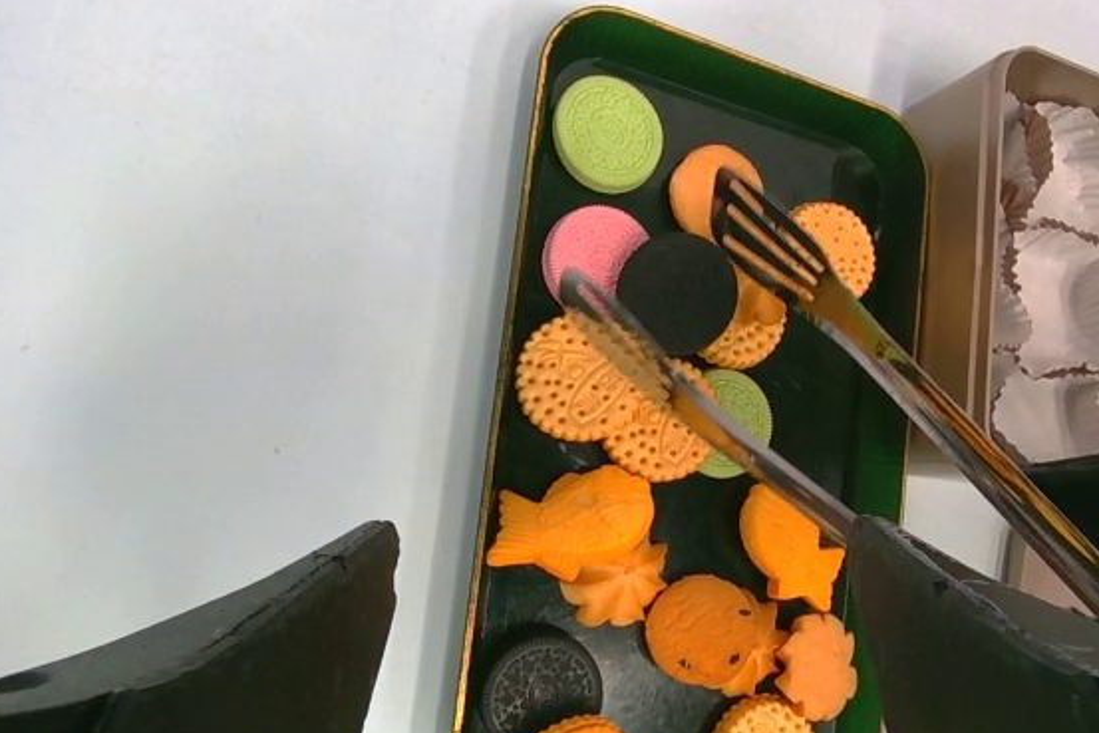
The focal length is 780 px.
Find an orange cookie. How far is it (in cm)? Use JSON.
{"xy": [819, 678], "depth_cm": 31.8}
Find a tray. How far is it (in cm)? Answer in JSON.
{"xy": [815, 142], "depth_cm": 34.7}
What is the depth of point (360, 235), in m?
0.273
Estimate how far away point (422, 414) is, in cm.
27.9
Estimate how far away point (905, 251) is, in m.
0.348
